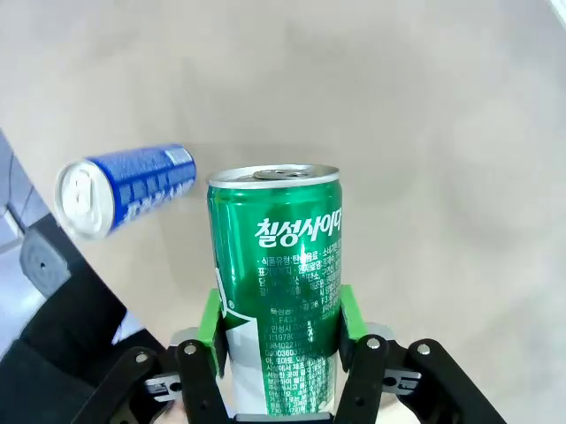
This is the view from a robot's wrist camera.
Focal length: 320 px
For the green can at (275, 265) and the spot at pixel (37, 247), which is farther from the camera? That would be the spot at pixel (37, 247).
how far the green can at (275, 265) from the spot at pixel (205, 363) approx 1.6 inches
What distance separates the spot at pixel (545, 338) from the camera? Depth: 11.5 inches.
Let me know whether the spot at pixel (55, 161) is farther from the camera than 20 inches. no
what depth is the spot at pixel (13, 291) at About 60.2 inches.
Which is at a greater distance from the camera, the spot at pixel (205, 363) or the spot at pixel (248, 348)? The spot at pixel (248, 348) is further.
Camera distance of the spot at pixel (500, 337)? It's roughly 11.7 inches from the lens.
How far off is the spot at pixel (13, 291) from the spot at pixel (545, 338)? Looks like 96.6 inches.
